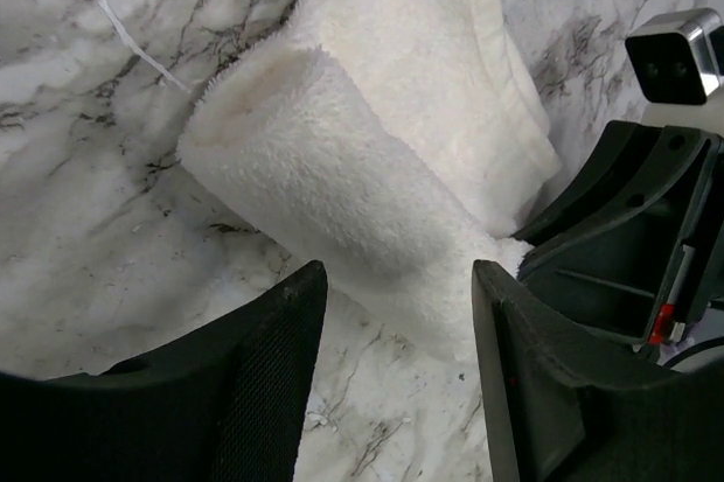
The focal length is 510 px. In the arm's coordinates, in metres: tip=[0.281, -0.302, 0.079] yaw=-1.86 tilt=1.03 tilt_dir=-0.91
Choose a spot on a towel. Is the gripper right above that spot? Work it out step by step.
Towel: pixel (364, 140)
Going straight down, the gripper lands at: (356, 261)
Gap right in the image ≈ -0.004 m
Gap up in the image ≈ 0.037 m
Image right, in the arm's axes = (cos(yaw), sin(yaw)) = (cos(-1.86), sin(-1.86)) = (-0.285, -0.958)
Image up, in the arm's axes = (-sin(yaw), cos(yaw)) = (0.958, -0.285)
Move = gap right × image right + gap up × image up = -0.004 × (-0.285, -0.958) + 0.037 × (0.958, -0.285) = (0.037, -0.007) m
Goal = tip + move = (0.281, -0.302) + (0.037, -0.007) = (0.318, -0.309) m
Length of the move = √(0.037² + (-0.007)²) = 0.038 m
Lined up (within 0.02 m)? 0.038 ≥ 0.02, so no
